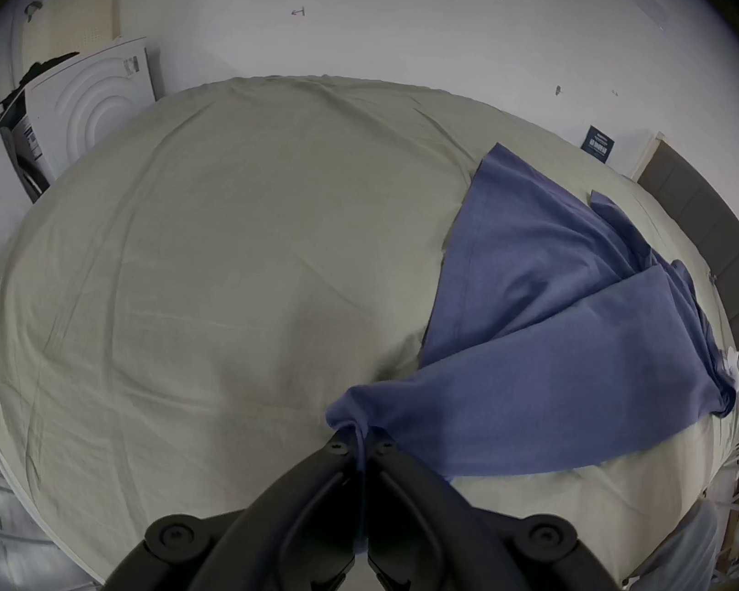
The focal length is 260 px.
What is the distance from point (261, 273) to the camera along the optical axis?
0.499ft

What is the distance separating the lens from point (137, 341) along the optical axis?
114mm

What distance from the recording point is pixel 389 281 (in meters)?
0.16

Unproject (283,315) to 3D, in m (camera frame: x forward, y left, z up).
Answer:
(0.138, 0.048, -0.011)

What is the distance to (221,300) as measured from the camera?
0.14 meters

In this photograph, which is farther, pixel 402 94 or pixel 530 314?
pixel 402 94

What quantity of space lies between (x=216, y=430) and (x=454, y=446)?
0.13 meters

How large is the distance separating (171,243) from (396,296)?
172 millimetres

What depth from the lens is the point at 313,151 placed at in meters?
0.25

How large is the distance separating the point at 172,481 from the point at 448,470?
15.0 centimetres

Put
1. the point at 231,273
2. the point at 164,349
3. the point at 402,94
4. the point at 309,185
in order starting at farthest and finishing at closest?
the point at 402,94 → the point at 309,185 → the point at 231,273 → the point at 164,349

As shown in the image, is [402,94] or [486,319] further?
[402,94]

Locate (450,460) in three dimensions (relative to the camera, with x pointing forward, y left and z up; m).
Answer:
(0.125, -0.048, -0.094)

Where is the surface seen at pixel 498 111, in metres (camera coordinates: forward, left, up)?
(0.641, -0.414, 0.599)

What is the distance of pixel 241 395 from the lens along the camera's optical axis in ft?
0.36

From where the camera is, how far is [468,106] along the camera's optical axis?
1.834 feet

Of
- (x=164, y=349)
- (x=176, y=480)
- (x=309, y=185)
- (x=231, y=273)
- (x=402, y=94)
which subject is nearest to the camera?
(x=176, y=480)

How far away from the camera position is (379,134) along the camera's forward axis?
29.4cm

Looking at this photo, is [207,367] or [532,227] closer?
[207,367]

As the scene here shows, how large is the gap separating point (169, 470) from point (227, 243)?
5.83 inches

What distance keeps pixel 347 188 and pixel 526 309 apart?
0.558 ft

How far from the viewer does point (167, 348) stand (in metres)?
0.12

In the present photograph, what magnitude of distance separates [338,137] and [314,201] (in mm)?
142
